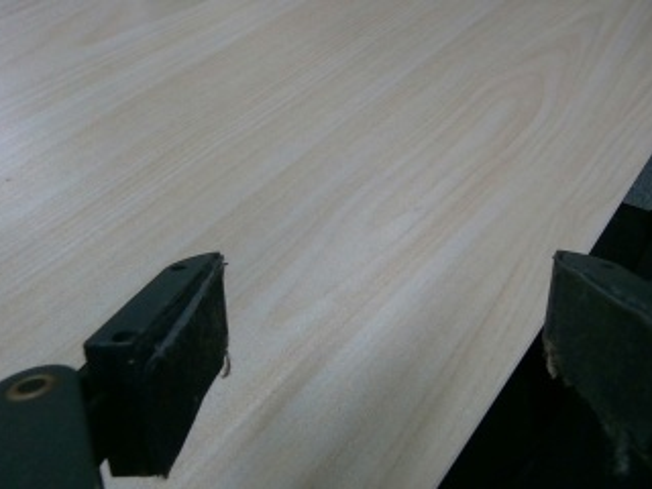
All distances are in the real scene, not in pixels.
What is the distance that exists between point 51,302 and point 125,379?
10.1cm

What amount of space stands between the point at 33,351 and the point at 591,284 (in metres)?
0.151

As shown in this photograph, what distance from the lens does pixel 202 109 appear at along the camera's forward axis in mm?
198

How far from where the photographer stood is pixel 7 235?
16.1cm

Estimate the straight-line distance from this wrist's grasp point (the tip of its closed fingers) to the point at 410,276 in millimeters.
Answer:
40

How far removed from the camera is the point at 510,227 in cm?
16.2

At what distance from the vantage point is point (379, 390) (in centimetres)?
13.0

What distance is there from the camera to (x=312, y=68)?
215 millimetres

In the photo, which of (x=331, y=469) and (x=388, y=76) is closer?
(x=331, y=469)

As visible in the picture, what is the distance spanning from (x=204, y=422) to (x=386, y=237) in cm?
8.4

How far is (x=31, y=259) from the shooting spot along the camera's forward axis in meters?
0.155

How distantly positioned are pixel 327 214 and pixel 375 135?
48 mm

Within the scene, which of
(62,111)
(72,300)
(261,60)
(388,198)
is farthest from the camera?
(261,60)

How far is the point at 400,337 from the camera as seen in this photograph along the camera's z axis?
139 mm

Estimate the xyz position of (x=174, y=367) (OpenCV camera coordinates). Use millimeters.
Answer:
(-25, 20, 73)

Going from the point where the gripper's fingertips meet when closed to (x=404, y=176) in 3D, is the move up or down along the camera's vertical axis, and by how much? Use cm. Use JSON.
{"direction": "up", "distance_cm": 3.5}

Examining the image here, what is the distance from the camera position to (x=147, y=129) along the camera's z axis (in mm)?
191

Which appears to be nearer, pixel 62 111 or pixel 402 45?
pixel 62 111

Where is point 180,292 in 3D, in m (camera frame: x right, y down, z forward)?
(-0.026, 0.009, 0.081)

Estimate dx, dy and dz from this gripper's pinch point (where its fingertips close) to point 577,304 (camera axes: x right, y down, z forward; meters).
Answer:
(0.032, 0.004, -0.030)

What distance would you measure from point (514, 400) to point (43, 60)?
27.8 centimetres

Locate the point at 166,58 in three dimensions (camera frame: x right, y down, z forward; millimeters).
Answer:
(-77, -91, 219)

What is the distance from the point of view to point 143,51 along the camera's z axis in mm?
222

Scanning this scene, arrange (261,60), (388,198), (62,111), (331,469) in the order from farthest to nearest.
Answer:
(261,60), (62,111), (388,198), (331,469)

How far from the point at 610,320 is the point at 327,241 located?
0.327ft

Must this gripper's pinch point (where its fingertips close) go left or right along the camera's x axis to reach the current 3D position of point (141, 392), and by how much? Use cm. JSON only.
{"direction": "left", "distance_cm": 4.3}

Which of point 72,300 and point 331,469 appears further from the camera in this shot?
point 72,300
